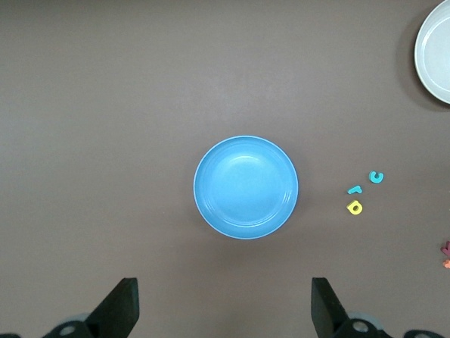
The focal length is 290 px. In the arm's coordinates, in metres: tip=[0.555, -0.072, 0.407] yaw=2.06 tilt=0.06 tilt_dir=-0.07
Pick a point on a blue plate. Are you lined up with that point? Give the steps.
Blue plate: pixel (246, 177)
Where the gripper would land: (245, 176)
Gap right in the image ≈ 0.001 m
Gap up in the image ≈ -0.003 m
Image right, in the arm's axes = (cos(yaw), sin(yaw)) = (cos(2.06), sin(2.06)) = (-0.470, 0.883)
Image up, in the arm's axes = (-sin(yaw), cos(yaw)) = (-0.883, -0.470)
Move = gap right · image right + gap up · image up = 0.001 · (-0.470, 0.883) + (-0.003) · (-0.883, -0.470) = (0.002, 0.002) m
Target = tip + move = (0.555, -0.072) + (0.002, 0.002) = (0.557, -0.070) m
Distance to move = √(0.002² + 0.002²) = 0.003 m
Lined up (within 0.02 m)? 0.003 < 0.02, so yes
